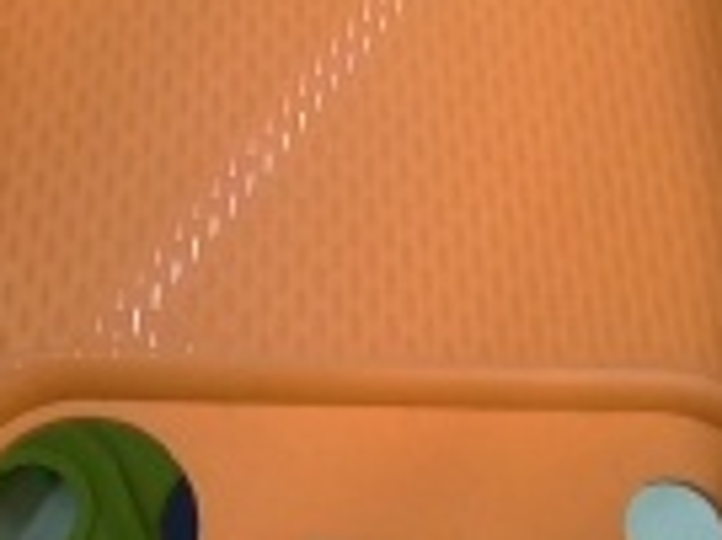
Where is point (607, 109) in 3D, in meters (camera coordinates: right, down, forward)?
(0.019, -0.013, 0.093)

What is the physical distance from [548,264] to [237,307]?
0.075ft

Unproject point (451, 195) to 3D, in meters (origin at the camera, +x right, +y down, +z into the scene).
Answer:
(0.007, -0.006, 0.088)

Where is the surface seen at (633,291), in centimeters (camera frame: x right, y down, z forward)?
(2.0, 0.2, 8.6)

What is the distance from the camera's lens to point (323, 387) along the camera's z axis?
0.079 m

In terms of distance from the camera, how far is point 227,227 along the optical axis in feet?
0.275

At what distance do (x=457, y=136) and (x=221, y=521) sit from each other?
35mm

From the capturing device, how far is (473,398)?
81 millimetres

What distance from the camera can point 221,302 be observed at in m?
0.081

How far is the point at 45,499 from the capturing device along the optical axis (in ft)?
0.502

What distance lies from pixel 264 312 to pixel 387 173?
0.015m

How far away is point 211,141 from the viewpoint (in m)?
0.087

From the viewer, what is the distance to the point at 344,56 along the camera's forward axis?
0.092 m

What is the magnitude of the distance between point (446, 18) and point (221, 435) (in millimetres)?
40

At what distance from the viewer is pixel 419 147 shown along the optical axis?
3.51 inches

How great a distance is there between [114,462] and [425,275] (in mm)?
85

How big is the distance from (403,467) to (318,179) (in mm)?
23

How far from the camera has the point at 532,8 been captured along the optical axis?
9.6cm
